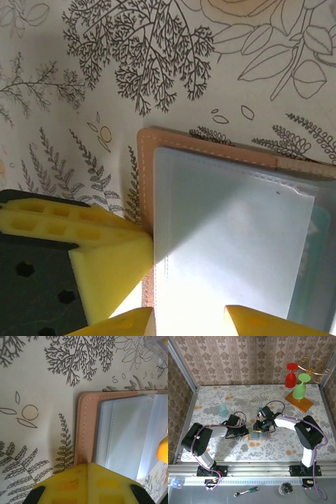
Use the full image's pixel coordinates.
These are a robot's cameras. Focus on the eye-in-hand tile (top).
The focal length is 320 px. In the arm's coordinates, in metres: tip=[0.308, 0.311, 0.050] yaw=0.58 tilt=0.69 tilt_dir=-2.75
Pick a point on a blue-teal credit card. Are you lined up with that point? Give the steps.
Blue-teal credit card: pixel (319, 239)
Going straight down, the gripper lands at: (241, 278)
Offset right in the picture ≈ 0.025 m
Offset up in the picture ≈ 0.022 m
Picture right, in the arm's axes = (cos(yaw), sin(yaw)) = (cos(0.58), sin(0.58)) = (0.836, 0.548)
Picture up, in the arm's axes = (-sin(yaw), cos(yaw)) = (-0.548, 0.836)
Move = offset right × picture right + offset up × picture up = 0.025 × (0.836, 0.548) + 0.022 × (-0.548, 0.836) = (0.009, 0.032) m
Target = tip + move = (0.308, 0.311) + (0.009, 0.032) = (0.317, 0.343) m
Distance to move = √(0.009² + 0.032²) = 0.033 m
Lined up (within 0.02 m)? 0.033 ≥ 0.02, so no
